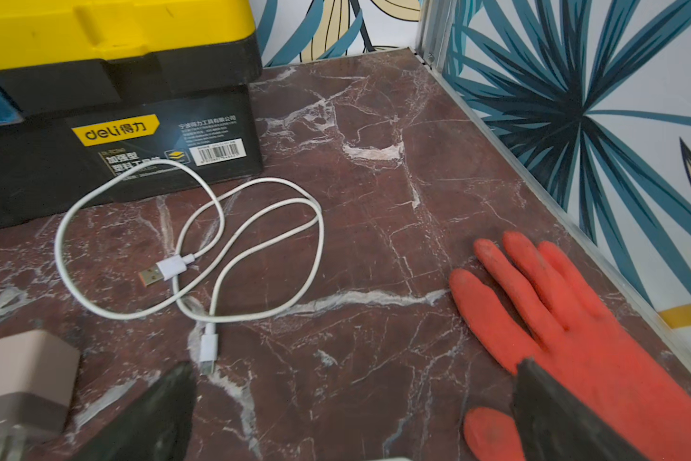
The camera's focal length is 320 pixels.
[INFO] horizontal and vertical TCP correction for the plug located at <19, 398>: Left 16.8 centimeters, down 7.1 centimeters.
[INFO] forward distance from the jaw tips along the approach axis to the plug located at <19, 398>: 3.7 centimeters.
